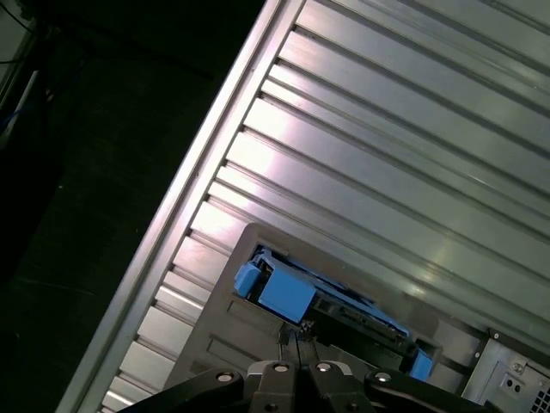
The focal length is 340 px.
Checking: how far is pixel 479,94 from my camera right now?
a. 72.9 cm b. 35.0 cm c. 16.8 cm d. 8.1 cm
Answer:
b
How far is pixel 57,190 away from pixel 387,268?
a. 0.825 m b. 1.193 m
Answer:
b
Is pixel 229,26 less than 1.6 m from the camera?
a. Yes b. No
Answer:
a
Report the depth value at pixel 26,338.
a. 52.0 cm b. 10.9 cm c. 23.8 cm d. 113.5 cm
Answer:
d
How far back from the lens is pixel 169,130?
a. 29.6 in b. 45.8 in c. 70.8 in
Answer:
b
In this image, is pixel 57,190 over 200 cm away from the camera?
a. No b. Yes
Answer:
a
